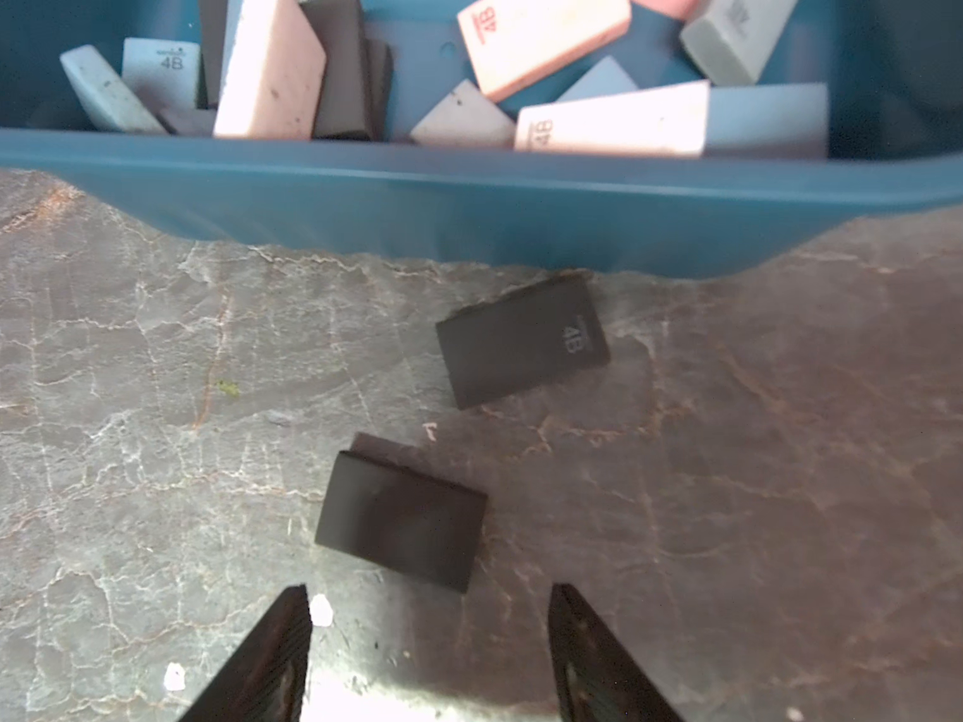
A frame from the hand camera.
the dark eraser near (513,343) major axis length (centimetres) = 4
